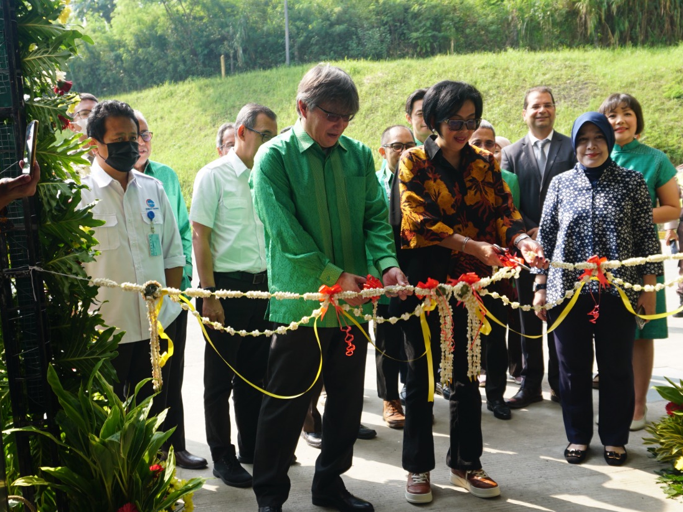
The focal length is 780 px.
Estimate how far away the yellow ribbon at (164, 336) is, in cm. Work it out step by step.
Edges: (164, 295), (163, 366)
Physical size ≈ 31.3 cm
Apparent size = √((164 - 163)² + (366 - 295)²) = 71 px
Depth = focal length × physical size / apparent size = 780 × 31.3 / 71 = 343.9 cm
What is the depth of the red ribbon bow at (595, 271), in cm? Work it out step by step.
Edges: (600, 257), (600, 289)
Physical size ≈ 15.3 cm
Apparent size = 289 - 257 = 32 px
Depth = focal length × physical size / apparent size = 780 × 15.3 / 32 = 372.9 cm
